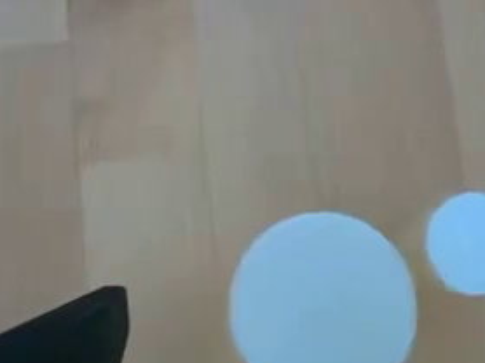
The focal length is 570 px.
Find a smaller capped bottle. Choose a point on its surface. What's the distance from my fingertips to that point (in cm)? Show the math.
Where the fingertips would meet: at (334, 318), depth: about 11.0 cm
Smaller capped bottle: at (477, 243), depth: about 14.3 cm
Forward = object depth - fingertip depth = 14.3 - 11.0 = 3.3 cm
Right of the fingertips: about 3.9 cm
Down from the fingertips: about -1.3 cm
Distance = sqrt(forward^2 + right^2 + down^2) = sqrt(3.3^2 + 3.9^2 + (-1.3)^2) = 5.3 cm
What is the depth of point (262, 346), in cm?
13.2
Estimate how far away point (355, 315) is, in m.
0.133
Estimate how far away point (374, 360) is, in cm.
13.2
